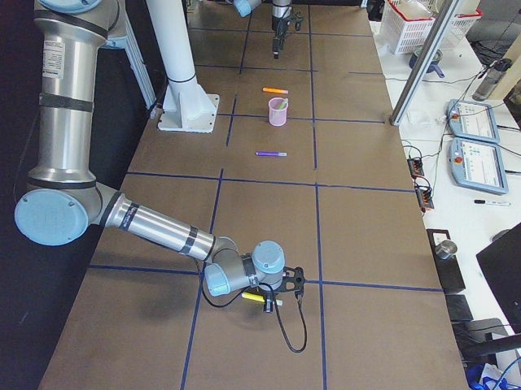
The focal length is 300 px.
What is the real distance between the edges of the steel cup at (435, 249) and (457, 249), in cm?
7.9
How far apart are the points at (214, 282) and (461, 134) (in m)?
1.472
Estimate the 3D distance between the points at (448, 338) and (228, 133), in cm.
112.6
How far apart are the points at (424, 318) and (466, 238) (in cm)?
46.6
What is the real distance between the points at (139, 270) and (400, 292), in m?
0.876
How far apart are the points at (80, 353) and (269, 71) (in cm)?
152.6
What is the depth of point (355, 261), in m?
1.050
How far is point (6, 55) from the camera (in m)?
0.717
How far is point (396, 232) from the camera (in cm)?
111.5
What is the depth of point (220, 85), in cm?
161.9
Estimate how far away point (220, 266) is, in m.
0.713
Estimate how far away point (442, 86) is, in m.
1.788
